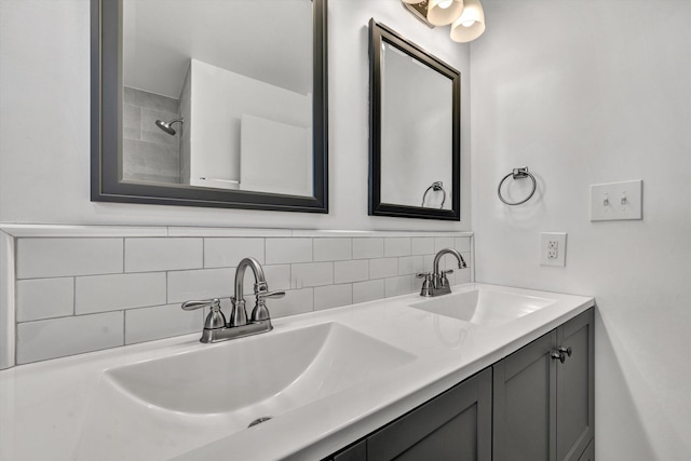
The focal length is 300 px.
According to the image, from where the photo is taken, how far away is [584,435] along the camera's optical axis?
1.08m

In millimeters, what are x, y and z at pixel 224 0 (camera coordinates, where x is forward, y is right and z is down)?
(839, -338, -639)

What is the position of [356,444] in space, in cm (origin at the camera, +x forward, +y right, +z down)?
(40, 2, 28)

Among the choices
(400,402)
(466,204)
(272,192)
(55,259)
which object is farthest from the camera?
(466,204)

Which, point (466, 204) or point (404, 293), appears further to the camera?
point (466, 204)

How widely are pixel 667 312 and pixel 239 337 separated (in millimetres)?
1339

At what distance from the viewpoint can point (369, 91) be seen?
1136mm

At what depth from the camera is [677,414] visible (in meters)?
0.97

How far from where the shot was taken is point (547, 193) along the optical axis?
127cm

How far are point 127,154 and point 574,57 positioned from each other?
5.20ft

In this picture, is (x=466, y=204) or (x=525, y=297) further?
(x=466, y=204)

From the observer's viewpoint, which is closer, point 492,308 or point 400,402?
point 400,402

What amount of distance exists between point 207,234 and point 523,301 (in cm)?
118

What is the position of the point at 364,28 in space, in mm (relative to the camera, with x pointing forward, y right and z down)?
(1139, 71, -762)

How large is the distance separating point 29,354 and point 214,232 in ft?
1.32

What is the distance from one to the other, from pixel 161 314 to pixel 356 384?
0.50m

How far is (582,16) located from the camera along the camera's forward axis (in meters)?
1.19

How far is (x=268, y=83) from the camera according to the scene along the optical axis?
3.04ft

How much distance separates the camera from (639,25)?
41.6 inches

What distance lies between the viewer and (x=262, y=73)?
92 cm

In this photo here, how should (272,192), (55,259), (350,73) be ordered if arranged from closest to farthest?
(55,259) → (272,192) → (350,73)

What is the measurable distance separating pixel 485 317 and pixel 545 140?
2.59 ft

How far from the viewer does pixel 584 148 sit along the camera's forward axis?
1.17 meters
